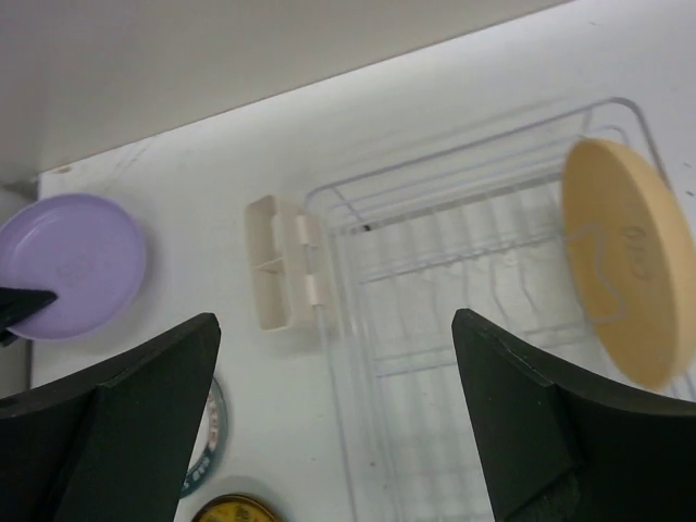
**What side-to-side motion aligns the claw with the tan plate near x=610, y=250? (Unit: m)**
right: 0.206 m

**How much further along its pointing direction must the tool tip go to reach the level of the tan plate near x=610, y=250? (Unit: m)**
0.136 m

